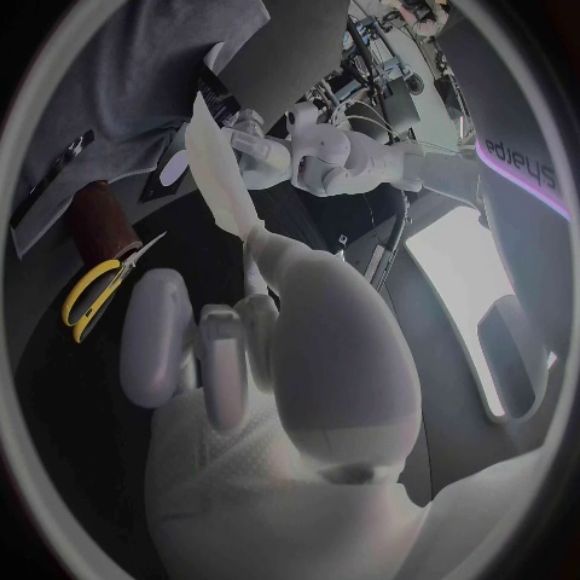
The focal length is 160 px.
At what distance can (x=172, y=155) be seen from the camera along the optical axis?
23.2 cm

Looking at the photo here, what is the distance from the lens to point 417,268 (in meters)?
1.532

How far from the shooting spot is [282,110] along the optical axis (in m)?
0.445

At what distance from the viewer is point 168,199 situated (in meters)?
0.363

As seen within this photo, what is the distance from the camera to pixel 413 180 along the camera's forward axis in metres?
0.290

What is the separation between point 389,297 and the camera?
1.686 metres

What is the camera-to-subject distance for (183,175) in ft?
1.079

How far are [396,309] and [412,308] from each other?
0.182m

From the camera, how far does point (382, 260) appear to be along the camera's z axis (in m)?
0.652

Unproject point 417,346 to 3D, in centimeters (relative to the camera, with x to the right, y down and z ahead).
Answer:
(126.0, 43.4, 122.1)

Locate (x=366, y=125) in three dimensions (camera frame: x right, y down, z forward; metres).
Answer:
(0.636, -1.045, 0.939)

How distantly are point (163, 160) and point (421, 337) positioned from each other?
1.929m
